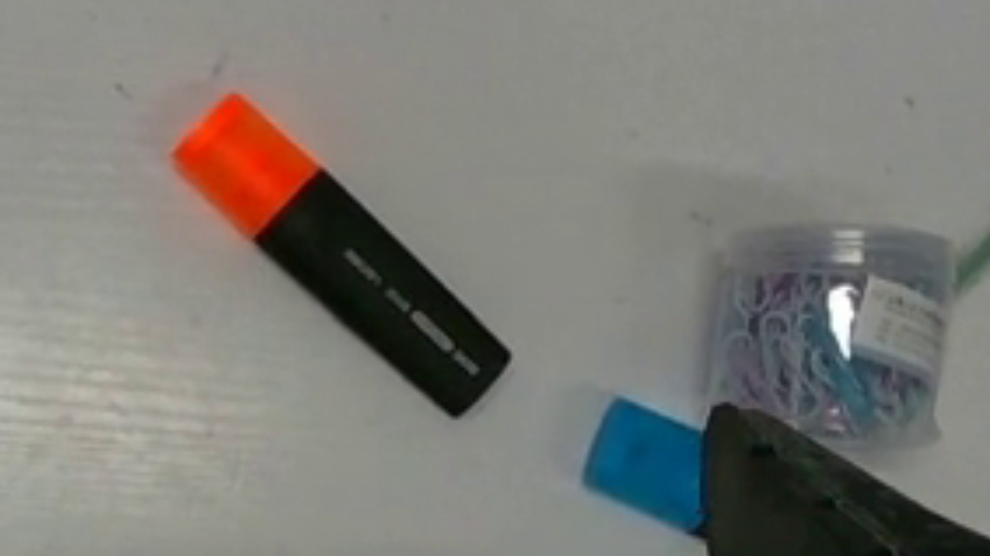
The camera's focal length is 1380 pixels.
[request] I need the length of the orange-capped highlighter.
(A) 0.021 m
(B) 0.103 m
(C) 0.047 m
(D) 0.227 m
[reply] (B)
